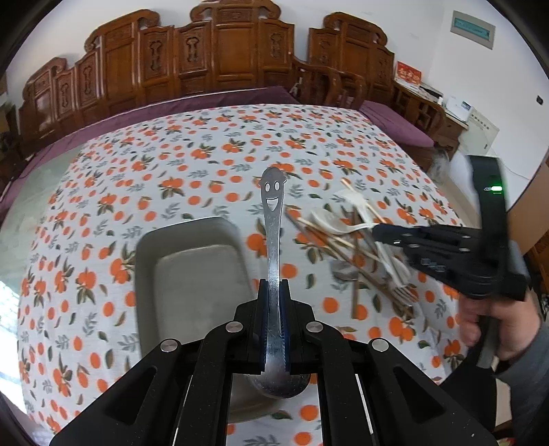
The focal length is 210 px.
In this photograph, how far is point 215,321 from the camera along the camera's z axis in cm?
21.1

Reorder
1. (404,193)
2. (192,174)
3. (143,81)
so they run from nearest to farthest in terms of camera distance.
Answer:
(192,174), (404,193), (143,81)

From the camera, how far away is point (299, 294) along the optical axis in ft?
0.80

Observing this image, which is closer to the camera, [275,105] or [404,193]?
[404,193]

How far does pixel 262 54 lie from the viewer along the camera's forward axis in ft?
2.94

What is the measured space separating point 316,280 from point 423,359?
0.642 ft

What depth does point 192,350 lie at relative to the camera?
7.0 centimetres

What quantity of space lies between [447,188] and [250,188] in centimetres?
186.0

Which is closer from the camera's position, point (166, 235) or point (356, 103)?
point (166, 235)

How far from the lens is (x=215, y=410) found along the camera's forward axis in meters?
0.04

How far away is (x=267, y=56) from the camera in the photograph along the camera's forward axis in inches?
35.84

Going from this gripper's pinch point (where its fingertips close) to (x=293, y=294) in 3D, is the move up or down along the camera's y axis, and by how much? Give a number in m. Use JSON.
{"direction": "down", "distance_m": 0.038}

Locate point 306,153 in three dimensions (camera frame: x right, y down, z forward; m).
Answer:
(0.070, -0.171, 0.425)

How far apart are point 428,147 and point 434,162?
572mm

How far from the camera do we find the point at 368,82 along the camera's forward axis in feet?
3.61

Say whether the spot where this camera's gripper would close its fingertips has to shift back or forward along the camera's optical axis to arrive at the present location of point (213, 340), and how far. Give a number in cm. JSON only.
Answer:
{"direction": "back", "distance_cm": 6.0}

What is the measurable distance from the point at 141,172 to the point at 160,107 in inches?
30.99

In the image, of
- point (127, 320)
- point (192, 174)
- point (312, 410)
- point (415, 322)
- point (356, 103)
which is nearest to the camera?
point (312, 410)

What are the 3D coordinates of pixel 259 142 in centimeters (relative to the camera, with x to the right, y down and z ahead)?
(-3.3, -20.2, 43.6)

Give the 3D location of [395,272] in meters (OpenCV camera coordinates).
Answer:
(0.165, 0.054, 0.251)

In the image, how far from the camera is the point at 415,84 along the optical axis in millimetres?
1096

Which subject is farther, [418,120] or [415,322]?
[418,120]

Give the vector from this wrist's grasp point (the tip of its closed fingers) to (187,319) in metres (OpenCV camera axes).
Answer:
(-0.097, 0.061, 0.078)

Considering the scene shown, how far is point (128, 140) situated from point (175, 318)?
1.659 feet

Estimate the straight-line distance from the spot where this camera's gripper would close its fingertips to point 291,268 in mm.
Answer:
135

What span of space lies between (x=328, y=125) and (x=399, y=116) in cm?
95.4

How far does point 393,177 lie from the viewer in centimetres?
41.4
